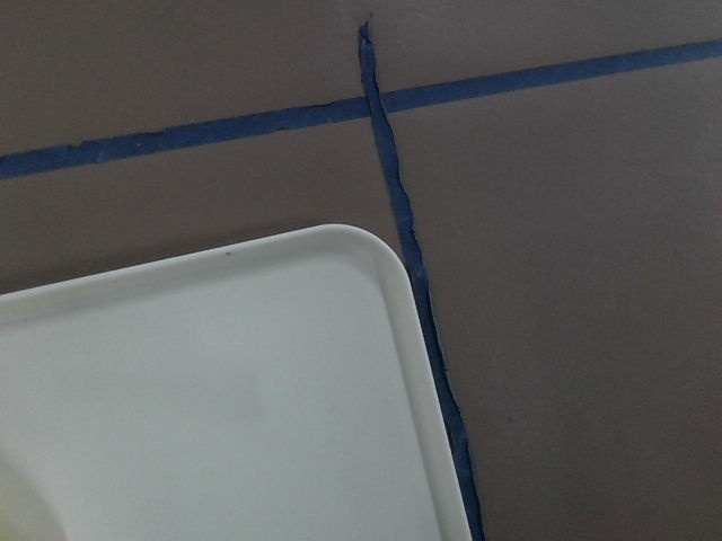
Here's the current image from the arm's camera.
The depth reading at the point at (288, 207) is 0.24 m.
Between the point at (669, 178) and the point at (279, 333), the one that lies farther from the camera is the point at (669, 178).
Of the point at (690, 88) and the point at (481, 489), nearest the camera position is the point at (481, 489).
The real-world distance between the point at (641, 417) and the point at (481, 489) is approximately 0.10 m.
